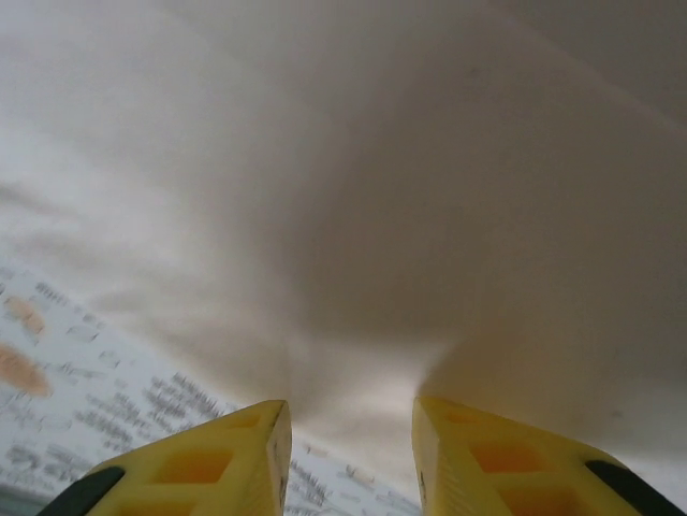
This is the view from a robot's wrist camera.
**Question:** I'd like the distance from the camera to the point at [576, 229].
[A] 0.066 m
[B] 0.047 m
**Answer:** A

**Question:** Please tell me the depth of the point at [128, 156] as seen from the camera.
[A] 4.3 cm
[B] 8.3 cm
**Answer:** B

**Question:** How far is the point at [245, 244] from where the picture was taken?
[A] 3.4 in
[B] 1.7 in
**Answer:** A

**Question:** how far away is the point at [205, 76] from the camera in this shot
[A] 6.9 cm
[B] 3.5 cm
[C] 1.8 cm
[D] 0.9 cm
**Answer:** A

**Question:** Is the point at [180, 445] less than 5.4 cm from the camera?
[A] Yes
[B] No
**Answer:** B

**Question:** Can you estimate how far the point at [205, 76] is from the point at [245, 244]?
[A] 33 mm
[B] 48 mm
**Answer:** A

